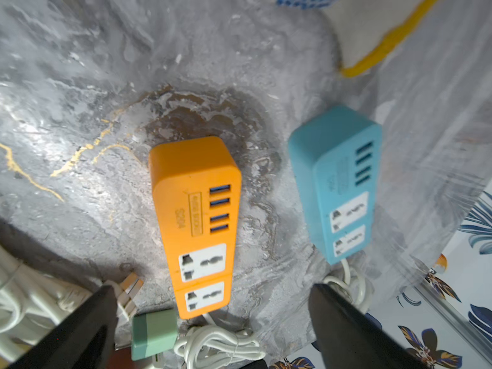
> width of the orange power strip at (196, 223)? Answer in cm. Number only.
4.7
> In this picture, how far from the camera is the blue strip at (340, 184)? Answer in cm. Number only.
15.0
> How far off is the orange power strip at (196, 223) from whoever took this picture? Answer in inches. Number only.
5.0
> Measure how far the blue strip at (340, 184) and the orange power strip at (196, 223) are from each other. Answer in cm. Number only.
10.5
